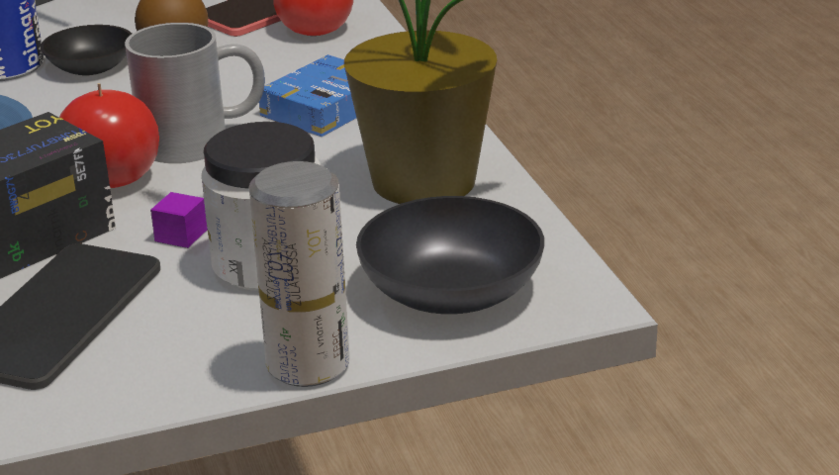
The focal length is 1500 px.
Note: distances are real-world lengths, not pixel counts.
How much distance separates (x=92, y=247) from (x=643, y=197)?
5.386 ft

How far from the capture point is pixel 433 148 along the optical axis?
1.093 m

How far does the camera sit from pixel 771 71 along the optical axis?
3.027 metres

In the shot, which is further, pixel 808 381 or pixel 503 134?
pixel 503 134

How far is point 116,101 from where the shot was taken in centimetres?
113.4

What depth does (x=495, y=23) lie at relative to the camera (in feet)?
10.795

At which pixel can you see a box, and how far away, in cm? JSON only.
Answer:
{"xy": [311, 97], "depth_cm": 123.9}

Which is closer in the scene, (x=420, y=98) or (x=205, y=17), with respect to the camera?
(x=420, y=98)

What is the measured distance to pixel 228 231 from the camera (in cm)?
100.4

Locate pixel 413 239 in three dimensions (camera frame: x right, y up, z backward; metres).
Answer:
(-0.005, -0.002, -1.053)

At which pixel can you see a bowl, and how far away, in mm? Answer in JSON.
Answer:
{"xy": [450, 252], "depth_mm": 1053}

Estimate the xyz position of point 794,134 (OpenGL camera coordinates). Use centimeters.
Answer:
(69.7, 19.2, -278.2)

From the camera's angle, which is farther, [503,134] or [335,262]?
[503,134]

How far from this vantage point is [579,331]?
0.975 metres

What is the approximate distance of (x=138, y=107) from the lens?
3.744 feet

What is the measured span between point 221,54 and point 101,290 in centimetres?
26.0

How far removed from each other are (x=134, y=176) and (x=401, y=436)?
95.6 cm

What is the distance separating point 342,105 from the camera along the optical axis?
124.1 cm

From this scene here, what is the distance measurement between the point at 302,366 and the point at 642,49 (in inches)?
91.94
